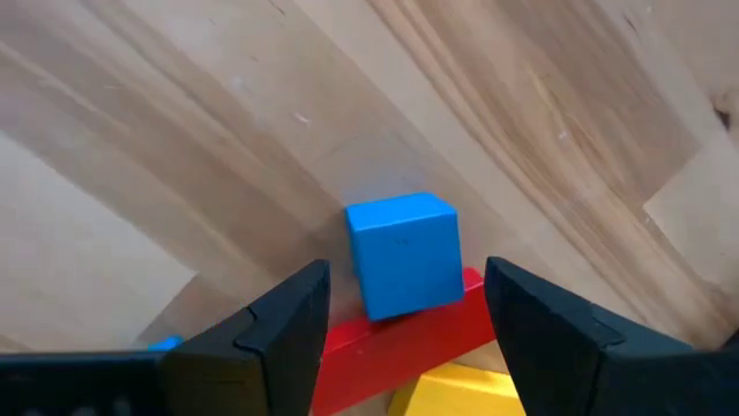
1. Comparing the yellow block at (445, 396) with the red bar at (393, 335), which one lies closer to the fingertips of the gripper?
the red bar
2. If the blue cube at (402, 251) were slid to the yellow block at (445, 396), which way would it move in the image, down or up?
down
